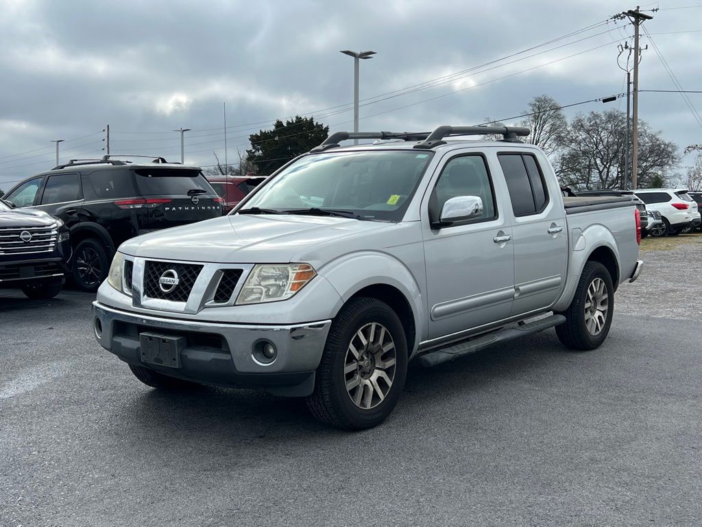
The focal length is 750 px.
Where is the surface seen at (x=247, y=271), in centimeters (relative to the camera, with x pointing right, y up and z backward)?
(-56, -4, -411)

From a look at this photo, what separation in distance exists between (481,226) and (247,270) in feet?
6.54

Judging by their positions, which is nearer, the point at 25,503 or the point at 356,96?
the point at 25,503

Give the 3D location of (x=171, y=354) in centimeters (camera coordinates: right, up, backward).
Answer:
(-100, -50, -419)

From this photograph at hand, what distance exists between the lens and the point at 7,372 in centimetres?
605

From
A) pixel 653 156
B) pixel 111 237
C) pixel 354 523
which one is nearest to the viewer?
pixel 354 523

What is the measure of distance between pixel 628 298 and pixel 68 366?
7556 millimetres

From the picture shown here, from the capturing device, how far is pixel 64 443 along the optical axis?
430 centimetres

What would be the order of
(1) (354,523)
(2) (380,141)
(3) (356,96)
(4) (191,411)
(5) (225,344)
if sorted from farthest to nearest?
(3) (356,96) → (2) (380,141) → (4) (191,411) → (5) (225,344) → (1) (354,523)

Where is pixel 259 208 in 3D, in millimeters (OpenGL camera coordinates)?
(-679, 404, -5598)

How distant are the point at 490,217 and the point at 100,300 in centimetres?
278

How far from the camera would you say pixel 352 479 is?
3750 mm

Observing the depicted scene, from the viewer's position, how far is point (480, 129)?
5.90m

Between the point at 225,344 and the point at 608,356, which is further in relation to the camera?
the point at 608,356

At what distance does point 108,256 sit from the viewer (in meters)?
10.6

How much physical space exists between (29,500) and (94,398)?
5.75 ft

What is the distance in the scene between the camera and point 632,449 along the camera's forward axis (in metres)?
4.17

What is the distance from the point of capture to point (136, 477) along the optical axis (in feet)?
12.4

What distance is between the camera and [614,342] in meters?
7.25

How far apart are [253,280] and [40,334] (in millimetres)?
4484

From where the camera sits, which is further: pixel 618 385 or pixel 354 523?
pixel 618 385

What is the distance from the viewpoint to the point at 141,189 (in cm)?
1079

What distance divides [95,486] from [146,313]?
1055mm
